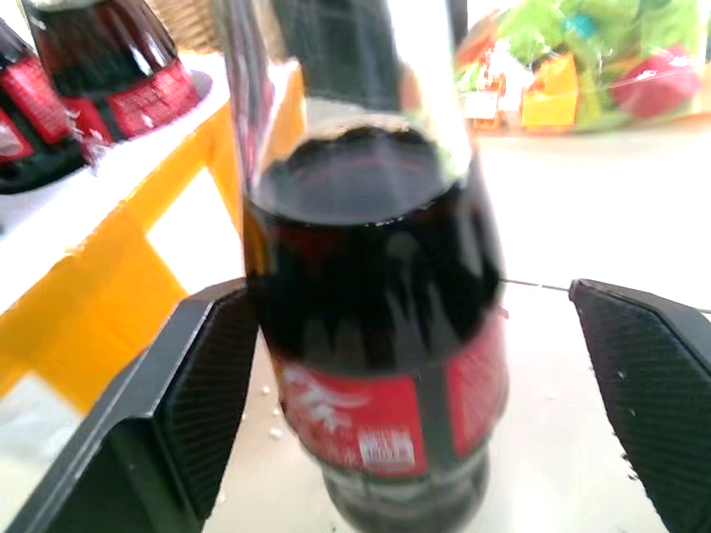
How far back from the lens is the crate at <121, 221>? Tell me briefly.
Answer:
Looks like 4.8 in.
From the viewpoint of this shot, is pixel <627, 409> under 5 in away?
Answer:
Yep
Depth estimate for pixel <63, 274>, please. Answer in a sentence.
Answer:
The camera is 4.3 in from pixel <63, 274>.
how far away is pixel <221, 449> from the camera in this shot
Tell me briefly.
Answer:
Roughly 2.9 in.
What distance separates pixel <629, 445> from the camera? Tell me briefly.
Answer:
3.0 in from the camera.
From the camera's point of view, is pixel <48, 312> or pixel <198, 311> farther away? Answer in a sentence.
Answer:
The farther one is pixel <48, 312>.
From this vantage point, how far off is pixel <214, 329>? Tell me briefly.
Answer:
Around 2.8 in.
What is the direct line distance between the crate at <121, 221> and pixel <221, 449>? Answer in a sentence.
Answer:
That's roughly 3.1 in.
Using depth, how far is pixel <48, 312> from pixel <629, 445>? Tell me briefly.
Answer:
About 5.1 in, straight-line.
